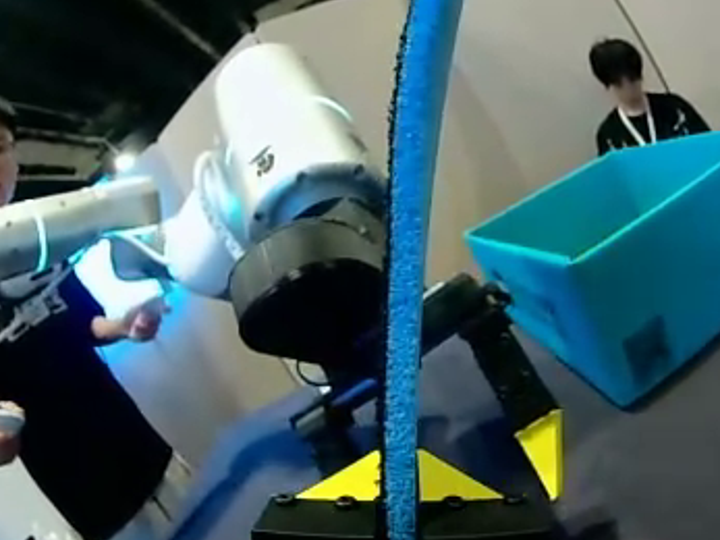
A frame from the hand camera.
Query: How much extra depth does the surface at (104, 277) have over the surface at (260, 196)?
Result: ~158.2 centimetres
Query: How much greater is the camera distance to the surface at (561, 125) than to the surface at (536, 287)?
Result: ~124.6 centimetres
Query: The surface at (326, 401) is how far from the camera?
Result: ~23.3 centimetres
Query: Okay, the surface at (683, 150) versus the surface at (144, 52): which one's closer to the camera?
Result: The surface at (683, 150)
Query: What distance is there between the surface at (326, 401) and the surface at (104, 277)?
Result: ~200.3 centimetres
